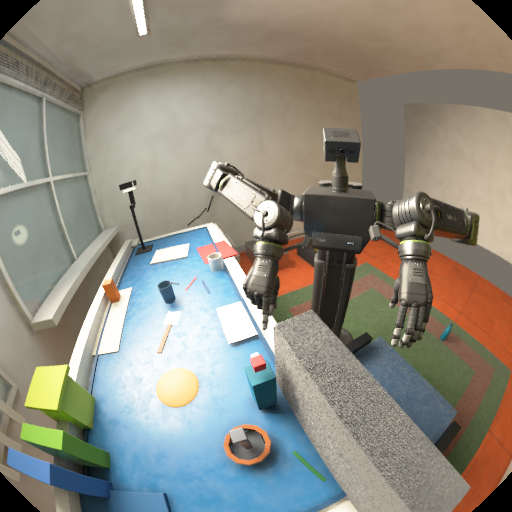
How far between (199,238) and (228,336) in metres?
1.17

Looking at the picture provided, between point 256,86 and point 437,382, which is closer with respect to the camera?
point 437,382

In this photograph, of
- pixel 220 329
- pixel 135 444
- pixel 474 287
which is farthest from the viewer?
pixel 474 287

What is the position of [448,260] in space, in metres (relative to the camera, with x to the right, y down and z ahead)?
(3.137, 0.073, 2.222)

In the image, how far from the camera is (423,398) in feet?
1.63

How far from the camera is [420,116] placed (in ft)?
9.35

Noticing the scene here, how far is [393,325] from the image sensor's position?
1485mm

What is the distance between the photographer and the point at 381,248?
9.204 ft

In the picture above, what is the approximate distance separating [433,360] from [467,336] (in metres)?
0.62

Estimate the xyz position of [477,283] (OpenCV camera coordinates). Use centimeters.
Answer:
(319.1, 39.6, 161.0)

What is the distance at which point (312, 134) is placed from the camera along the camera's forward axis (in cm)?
272.3

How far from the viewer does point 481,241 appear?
2.38 m

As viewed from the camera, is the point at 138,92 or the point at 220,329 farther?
the point at 138,92

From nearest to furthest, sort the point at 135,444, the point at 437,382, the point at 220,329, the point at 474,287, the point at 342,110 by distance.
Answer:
the point at 135,444 < the point at 220,329 < the point at 437,382 < the point at 474,287 < the point at 342,110

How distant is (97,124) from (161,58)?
1.16 meters

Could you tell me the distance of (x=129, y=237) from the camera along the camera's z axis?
241.8cm

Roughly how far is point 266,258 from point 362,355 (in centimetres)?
78.4

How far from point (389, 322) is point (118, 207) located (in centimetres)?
339.2

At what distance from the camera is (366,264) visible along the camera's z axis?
244.2 centimetres

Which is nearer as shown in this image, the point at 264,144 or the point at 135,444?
the point at 135,444

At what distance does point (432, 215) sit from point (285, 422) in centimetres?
61.9

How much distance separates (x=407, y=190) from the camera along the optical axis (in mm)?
4107

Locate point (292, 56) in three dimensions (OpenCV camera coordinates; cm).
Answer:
(51.8, -283.3, 182.7)
